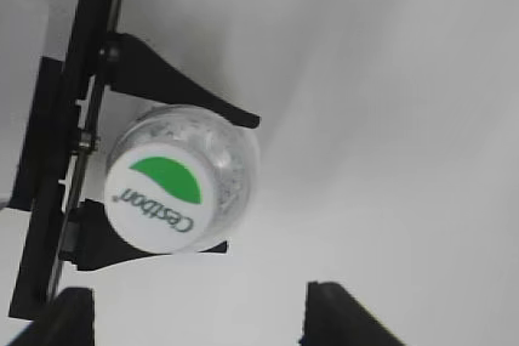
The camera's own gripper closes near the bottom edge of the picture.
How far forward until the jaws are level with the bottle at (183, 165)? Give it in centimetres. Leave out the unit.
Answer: 5.1
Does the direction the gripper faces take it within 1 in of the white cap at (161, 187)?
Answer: Yes
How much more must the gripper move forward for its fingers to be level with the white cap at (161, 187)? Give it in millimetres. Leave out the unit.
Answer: 50
